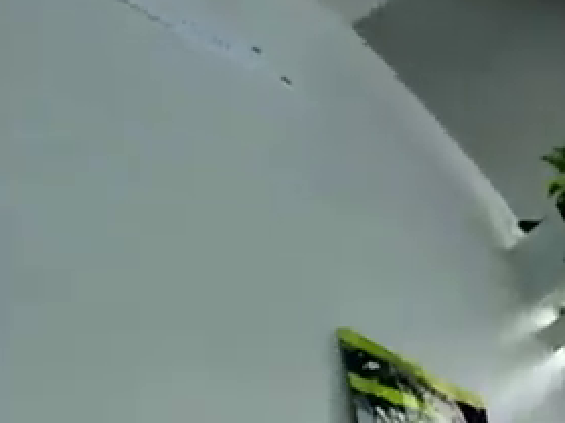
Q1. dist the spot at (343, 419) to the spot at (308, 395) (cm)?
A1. 1.8 cm.

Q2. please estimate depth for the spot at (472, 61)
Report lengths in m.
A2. 2.546 m.

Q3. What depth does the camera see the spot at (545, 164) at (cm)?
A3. 203.0 cm.

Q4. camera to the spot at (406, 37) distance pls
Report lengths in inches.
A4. 117.3 in.

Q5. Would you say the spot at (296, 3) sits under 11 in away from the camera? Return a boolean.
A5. False

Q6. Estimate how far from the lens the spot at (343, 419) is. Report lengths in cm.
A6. 14.0 cm.

